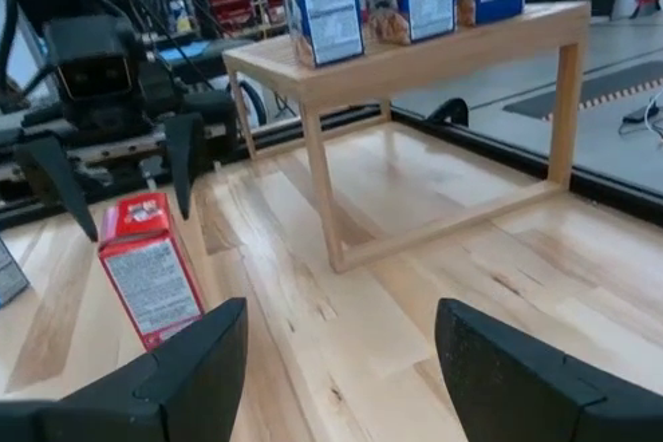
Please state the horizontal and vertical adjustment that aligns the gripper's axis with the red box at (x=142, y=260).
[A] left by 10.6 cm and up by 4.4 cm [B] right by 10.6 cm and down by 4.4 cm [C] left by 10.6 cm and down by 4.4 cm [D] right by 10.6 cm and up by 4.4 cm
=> [C]
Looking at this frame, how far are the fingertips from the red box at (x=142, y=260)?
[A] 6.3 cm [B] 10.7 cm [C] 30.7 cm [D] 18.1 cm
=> [D]
